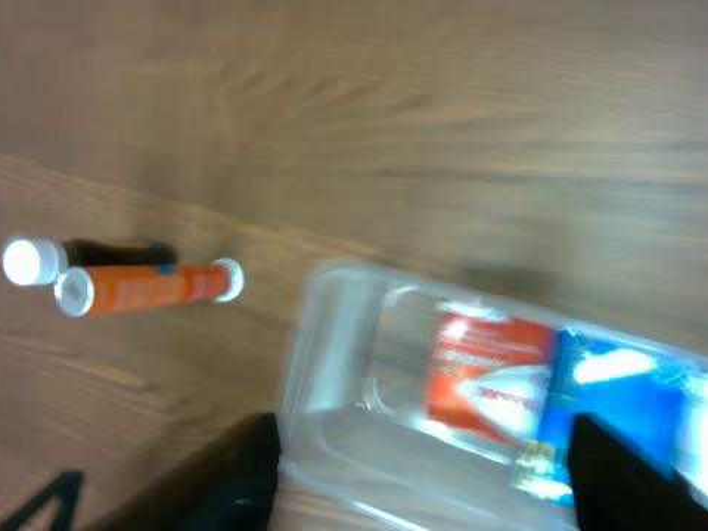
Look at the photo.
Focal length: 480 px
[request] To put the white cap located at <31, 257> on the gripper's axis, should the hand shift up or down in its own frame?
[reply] Down.
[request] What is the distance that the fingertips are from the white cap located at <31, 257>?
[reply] About 0.334 m.
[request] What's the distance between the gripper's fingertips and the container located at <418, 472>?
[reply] About 0.233 m.
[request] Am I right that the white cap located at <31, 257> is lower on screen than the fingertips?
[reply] No.
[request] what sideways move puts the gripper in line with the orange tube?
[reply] Left 0.179 m.
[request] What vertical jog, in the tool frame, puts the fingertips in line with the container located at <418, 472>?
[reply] Down 0.178 m.
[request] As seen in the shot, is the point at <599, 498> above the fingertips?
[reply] No.
